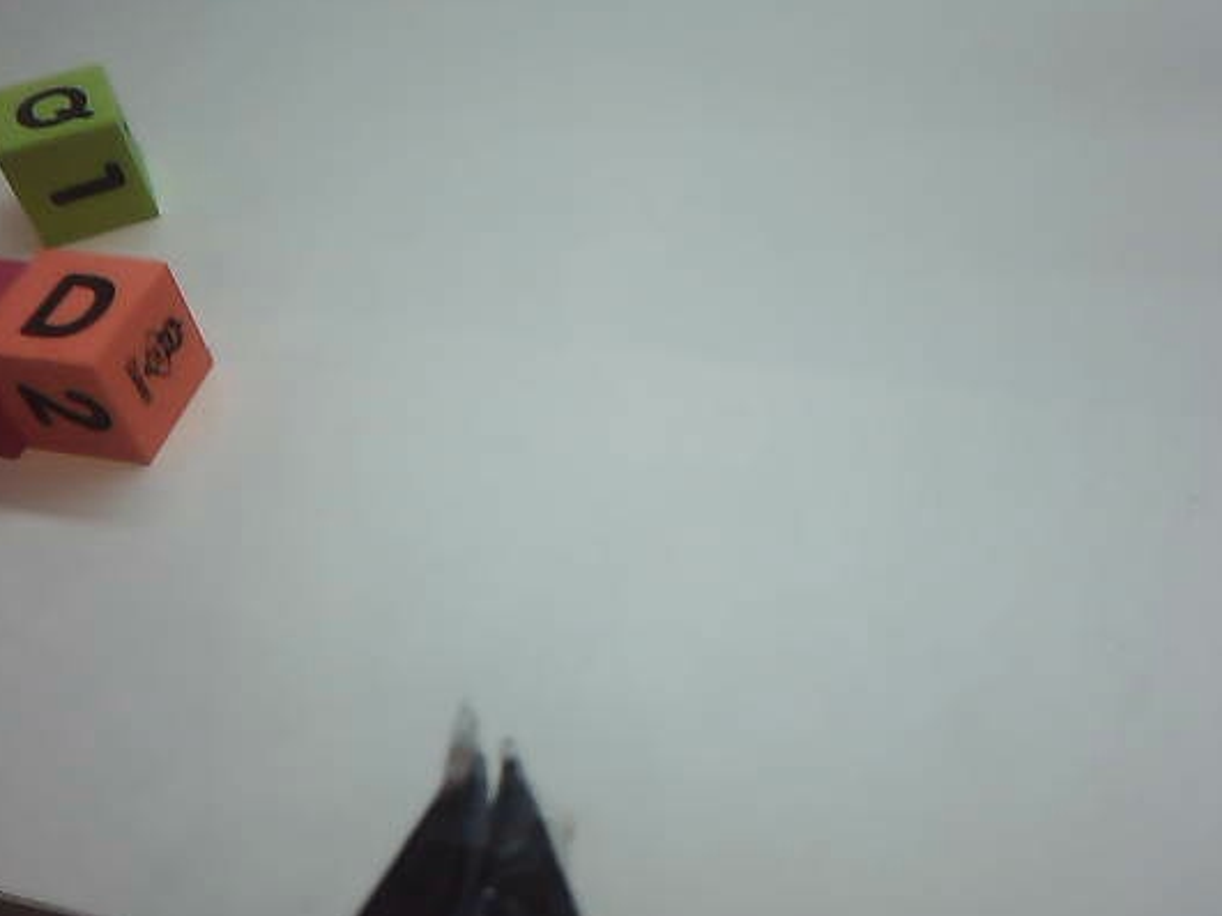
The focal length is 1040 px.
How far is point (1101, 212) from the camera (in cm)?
43.6
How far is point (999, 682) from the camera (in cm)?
29.9
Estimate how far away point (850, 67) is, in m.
0.522
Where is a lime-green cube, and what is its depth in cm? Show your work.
Pixel: (63, 143)
Edges: (44, 78), (92, 234)
Span in pixels = sqrt((92 - 44)**2 + (234 - 78)**2) = 163 px
Physical span ~ 7.1 cm
Distance = focal length * physical span / span in pixels = 1040 * 7.1 / 163 = 45.3 cm
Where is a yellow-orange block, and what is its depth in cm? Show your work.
Pixel: (90, 355)
Edges: (27, 439), (164, 266)
Span in pixels = sqrt((164 - 27)**2 + (439 - 266)**2) = 221 px
Physical span ~ 7.9 cm
Distance = focal length * physical span / span in pixels = 1040 * 7.9 / 221 = 37.2 cm
